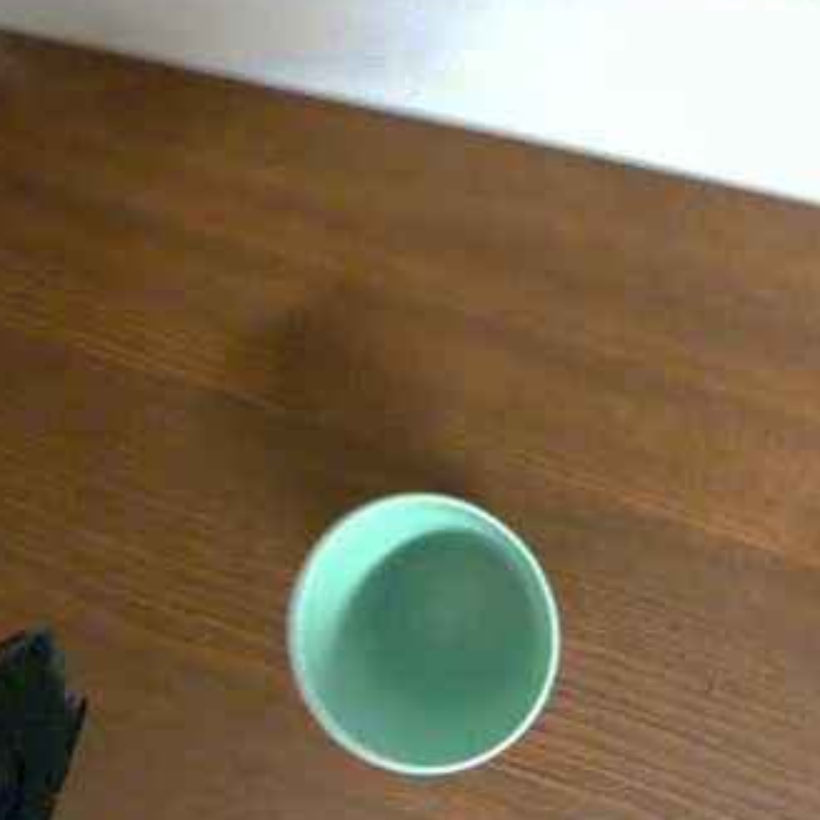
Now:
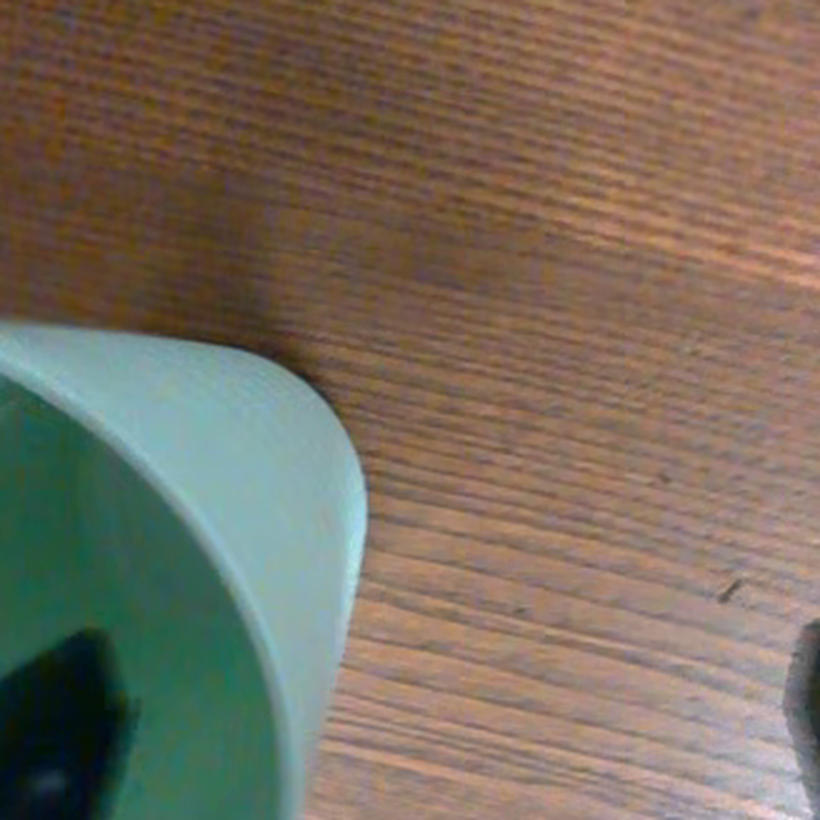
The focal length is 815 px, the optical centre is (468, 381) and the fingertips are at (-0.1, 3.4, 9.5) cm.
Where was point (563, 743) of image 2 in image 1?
[620, 771]
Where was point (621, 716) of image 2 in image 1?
[651, 757]
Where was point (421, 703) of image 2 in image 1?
[545, 743]
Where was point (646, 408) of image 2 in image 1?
[666, 593]
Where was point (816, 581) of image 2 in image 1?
[752, 689]
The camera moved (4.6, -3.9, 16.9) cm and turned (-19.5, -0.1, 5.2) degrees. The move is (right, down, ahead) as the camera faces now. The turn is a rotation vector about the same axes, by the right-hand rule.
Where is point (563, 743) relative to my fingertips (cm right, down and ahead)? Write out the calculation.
Match in image 1: (620, 771)
Lens distortion: small
With the camera's turn undone = (620, 771) rotated by (19.5, 0.1, -5.2) degrees = (627, 455)
Disparity in y = 455 - 743 = -288 px
Pixels from centre = 455 - 381 = 74 px
Depth = (focal length × move down - pixels from centre × move ahead) / disparity = (815 × (-3.9) - 74 × 16.9) / (-288) = (-3178.5 - 1250.6) / (-288) = -4429.1 / (-288) = 15.4 cm
Right of the camera = (x - centre x) × depth / focal length = (563 - 468) × 15.4 / 815 = 1.8 cm
Down from the camera = (y - centre y) × depth / focal length = (743 - 381) × 15.4 / 815 = 6.8 cm
From the fingertips = (right, down, depth) - fingertips = (1.8, 6.8, 15.4) - (-0.1, 3.4, 9.5) = (1.9, 3.4, 5.9) cm
Between the fingers? no
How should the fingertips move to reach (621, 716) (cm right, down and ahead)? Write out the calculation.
Match in image 1: (651, 757)
Lens distortion: small
With the camera's turn undone = (651, 757) rotated by (19.5, 0.1, -5.2) degrees = (655, 440)
Disparity in y = 440 - 716 = -276 px
Pixels from centre = 440 - 381 = 59 px
Depth = (focal length × move down - pixels from centre × move ahead) / disparity = (815 × (-3.9) - 59 × 16.9) / (-276) = (-3178.5 - 997.1) / (-276) = -4175.6 / (-276) = 15.1 cm
Right of the camera = (x - centre x) × depth / focal length = (621 - 468) × 15.1 / 815 = 2.8 cm
Down from the camera = (y - centre y) × depth / focal length = (716 - 381) × 15.1 / 815 = 6.2 cm
From the fingertips = (right, down, depth) - fingertips = (2.8, 6.2, 15.1) - (-0.1, 3.4, 9.5) = (2.9, 2.8, 5.6) cm
Between the fingers? no
